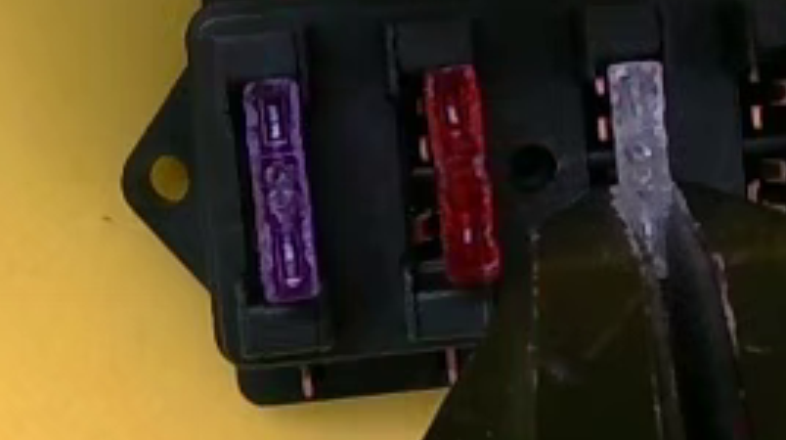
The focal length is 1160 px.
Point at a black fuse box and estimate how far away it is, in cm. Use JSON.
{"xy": [347, 16], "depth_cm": 11.7}
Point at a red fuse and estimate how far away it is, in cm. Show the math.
Location: (450, 89)
Edge pixels: (448, 69), (475, 284)
Size in pixels = sqrt((475 - 448)**2 + (284 - 69)**2) = 217 px
Actual size ~ 2.2 cm
Distance = focal length * actual size / size in pixels = 1160 * 2.2 / 217 = 11.8 cm
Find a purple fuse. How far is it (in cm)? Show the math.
Location: (274, 107)
Edge pixels: (270, 79), (291, 301)
Size in pixels = sqrt((291 - 270)**2 + (301 - 79)**2) = 223 px
Actual size ~ 2.2 cm
Distance = focal length * actual size / size in pixels = 1160 * 2.2 / 223 = 11.4 cm
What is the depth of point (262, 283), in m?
0.115
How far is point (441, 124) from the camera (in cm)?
11.6
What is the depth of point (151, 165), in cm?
12.2
